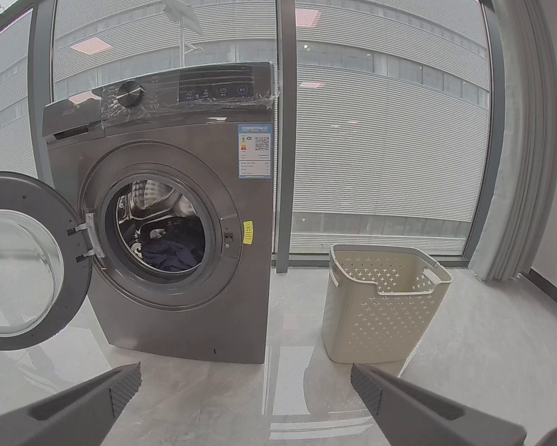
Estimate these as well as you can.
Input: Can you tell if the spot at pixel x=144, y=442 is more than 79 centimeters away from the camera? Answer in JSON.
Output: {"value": false}
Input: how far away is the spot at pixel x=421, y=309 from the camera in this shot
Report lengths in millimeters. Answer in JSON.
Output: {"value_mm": 622}
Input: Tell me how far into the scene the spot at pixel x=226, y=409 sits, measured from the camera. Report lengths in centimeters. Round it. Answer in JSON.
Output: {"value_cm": 50}
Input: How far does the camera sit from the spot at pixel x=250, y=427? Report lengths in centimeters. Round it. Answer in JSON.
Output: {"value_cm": 46}
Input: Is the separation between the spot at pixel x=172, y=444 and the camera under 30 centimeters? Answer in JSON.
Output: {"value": false}
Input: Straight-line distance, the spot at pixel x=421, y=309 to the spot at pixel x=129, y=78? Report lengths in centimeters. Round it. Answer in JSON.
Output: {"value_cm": 98}
